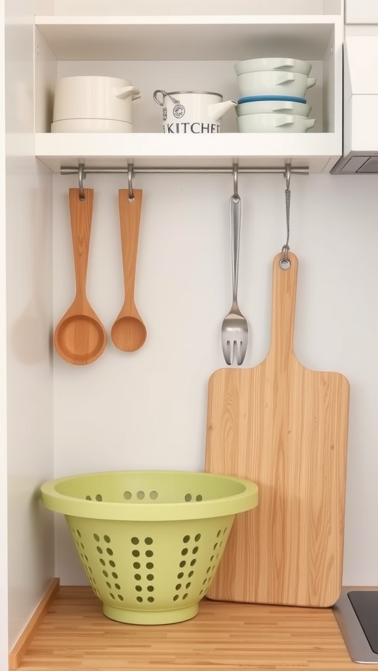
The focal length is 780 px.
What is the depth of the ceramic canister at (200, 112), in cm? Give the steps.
Edges: (154, 100), (236, 103)
Real size ≈ 13.4 cm
Size in the image = √((236 - 154)² + (103 - 100)²) = 82 px
Depth = focal length · real size / size in the image = 780 · 13.4 / 82 = 127.5 cm
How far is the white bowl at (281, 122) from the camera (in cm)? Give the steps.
Edges: (237, 123), (315, 123)
Real size ≈ 12.3 cm
Size in the image = 315 - 237 = 78 px
Depth = focal length · real size / size in the image = 780 · 12.3 / 78 = 123.0 cm
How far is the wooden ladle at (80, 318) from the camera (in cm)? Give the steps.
Edges: (78, 188), (77, 365)
Real size ≈ 31.3 cm
Size in the image = √((78 - 77)² + (365 - 188)²) = 177 px
Depth = focal length · real size / size in the image = 780 · 31.3 / 177 = 137.9 cm
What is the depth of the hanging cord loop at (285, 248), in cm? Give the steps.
Edges: (285, 165), (285, 270)
Real size ≈ 18.4 cm
Size in the image = 270 - 165 = 105 px
Depth = focal length · real size / size in the image = 780 · 18.4 / 105 = 136.7 cm
